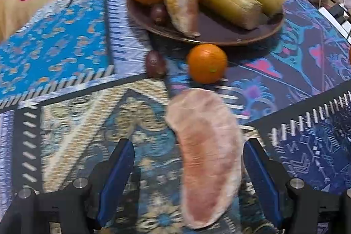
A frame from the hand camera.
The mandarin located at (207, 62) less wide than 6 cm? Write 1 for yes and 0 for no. 1
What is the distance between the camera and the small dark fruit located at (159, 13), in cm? 19.8 cm.
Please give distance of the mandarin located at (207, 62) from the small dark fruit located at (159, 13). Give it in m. 0.081 m.
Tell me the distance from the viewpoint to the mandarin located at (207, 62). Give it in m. 0.159 m.
